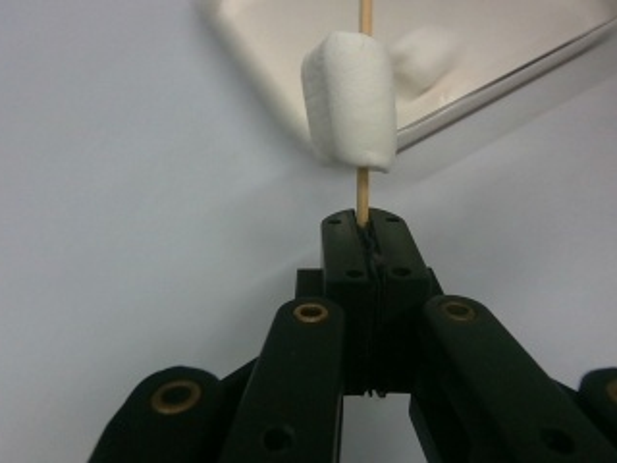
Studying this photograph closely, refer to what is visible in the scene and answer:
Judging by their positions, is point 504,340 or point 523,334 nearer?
point 504,340

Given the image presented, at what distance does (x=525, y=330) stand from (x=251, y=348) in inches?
3.28

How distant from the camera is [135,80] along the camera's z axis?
202 millimetres

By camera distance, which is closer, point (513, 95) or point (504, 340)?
point (504, 340)

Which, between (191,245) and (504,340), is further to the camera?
(191,245)

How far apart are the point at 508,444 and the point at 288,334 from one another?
0.108 feet

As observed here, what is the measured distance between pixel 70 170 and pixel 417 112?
147mm

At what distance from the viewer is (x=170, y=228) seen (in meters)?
0.159

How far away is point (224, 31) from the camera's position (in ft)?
0.679

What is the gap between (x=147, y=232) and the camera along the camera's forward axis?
0.160 m

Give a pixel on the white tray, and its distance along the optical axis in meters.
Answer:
(508, 81), 0.149 meters

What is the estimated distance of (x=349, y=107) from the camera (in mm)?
95

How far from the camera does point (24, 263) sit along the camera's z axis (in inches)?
6.41

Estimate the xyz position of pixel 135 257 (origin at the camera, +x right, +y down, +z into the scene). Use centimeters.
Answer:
(-6.3, 1.0, 15.5)

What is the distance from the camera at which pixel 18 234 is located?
170 millimetres

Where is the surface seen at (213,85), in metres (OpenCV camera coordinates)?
(-0.043, -0.066, 0.191)

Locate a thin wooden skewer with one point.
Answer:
(359, 197)

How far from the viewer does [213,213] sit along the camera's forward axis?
159 mm
